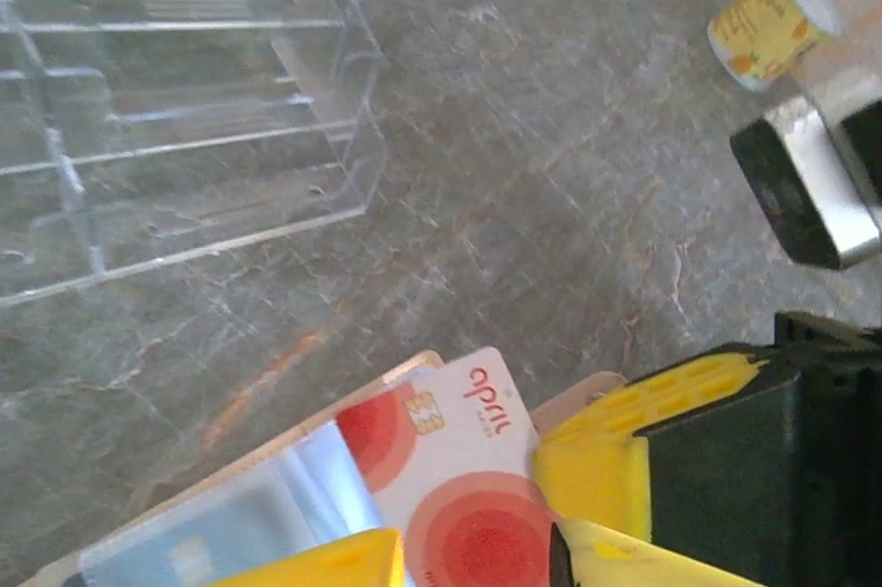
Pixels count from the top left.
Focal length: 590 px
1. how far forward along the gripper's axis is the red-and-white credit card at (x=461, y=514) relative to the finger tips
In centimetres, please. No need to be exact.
Roughly 6 centimeters.
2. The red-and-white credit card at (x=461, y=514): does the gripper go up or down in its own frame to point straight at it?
Down.
